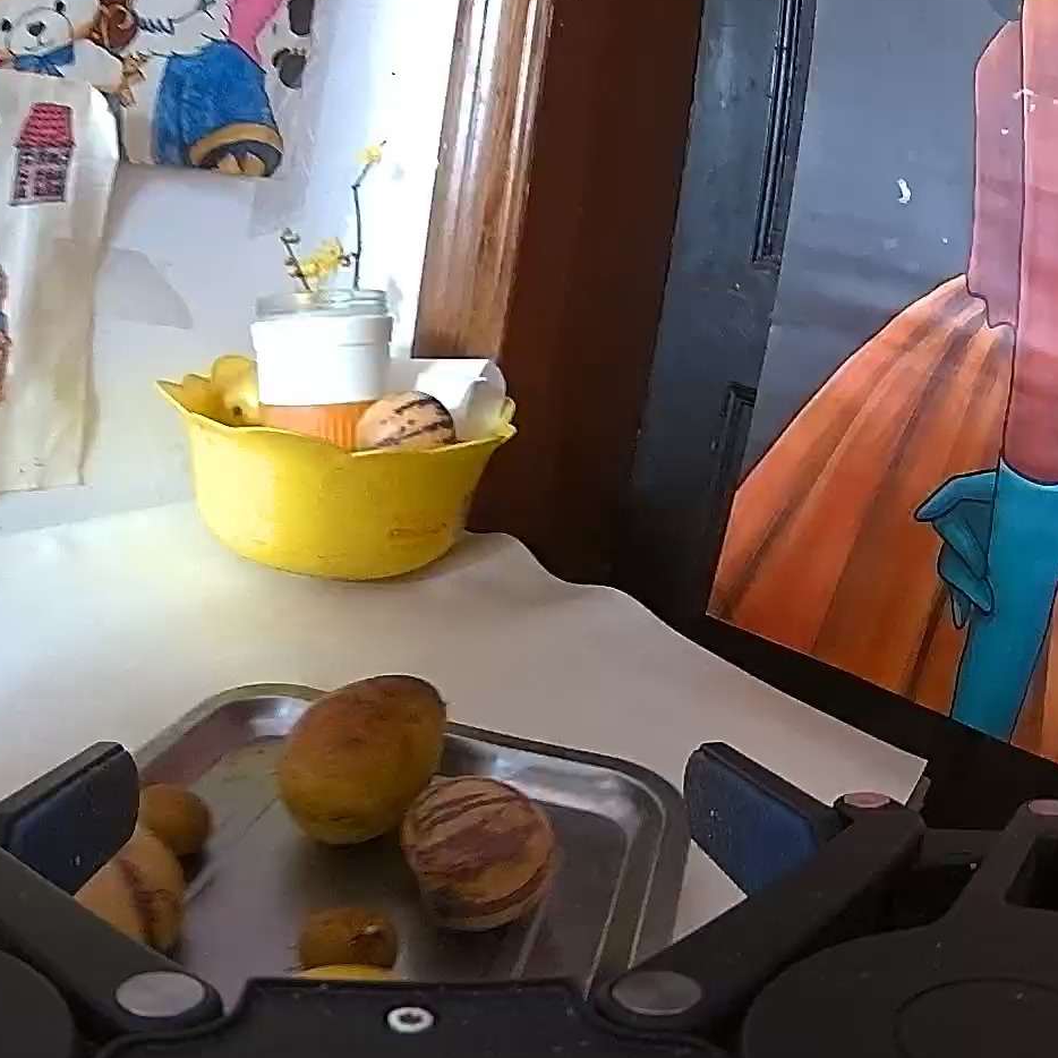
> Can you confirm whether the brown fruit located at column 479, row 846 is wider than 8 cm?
no
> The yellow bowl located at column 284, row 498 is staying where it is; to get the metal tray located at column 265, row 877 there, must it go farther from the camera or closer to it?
farther
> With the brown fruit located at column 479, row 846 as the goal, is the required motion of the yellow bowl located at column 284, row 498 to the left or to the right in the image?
right
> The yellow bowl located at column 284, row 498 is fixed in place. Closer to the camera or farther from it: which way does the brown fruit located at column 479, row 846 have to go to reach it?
farther
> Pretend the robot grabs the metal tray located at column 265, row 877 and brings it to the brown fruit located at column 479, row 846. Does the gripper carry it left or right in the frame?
right
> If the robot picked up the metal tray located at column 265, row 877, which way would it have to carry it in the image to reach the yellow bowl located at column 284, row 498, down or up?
up
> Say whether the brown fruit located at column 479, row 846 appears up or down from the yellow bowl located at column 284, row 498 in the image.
down
